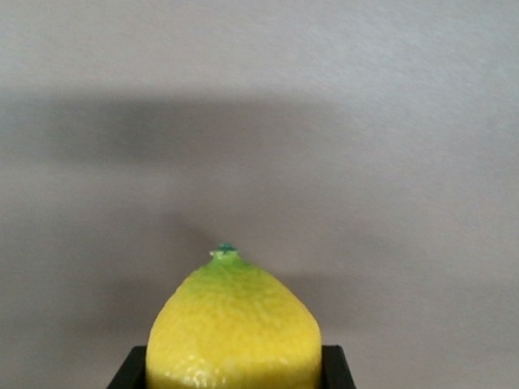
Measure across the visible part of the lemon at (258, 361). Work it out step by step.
Real size ~ 5.2 cm
Opposite edges: (147, 361), (320, 361)
Apparent size = 320 - 147 = 173 px
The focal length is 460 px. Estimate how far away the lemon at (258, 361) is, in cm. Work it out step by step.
Depth = focal length * real size / apparent size = 460 * 5.2 / 173 = 13.8 cm
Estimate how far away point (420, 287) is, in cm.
22.3
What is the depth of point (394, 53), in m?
0.201
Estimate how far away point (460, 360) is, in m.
0.230
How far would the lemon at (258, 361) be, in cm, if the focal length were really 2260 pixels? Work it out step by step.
Depth = focal length * real size / apparent size = 2260 * 5.2 / 173 = 67.9 cm
